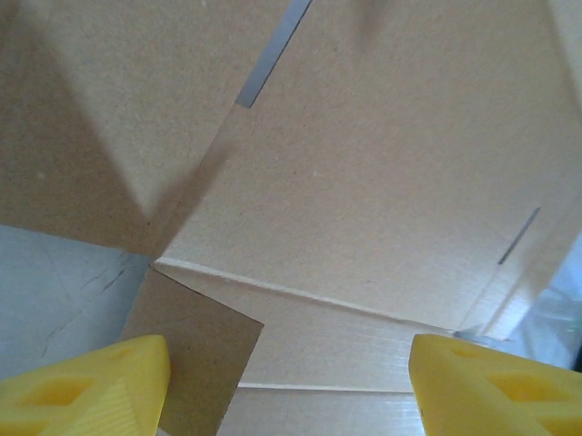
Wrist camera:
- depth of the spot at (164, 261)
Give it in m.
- 0.108 metres.
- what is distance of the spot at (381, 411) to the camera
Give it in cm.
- 18.8 centimetres.
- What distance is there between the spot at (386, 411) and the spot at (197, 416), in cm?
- 13.6 centimetres.
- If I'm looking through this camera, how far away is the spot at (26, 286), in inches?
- 3.9 inches.
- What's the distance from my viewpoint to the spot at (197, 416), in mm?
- 89 millimetres.
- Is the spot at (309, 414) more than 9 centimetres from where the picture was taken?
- Yep.
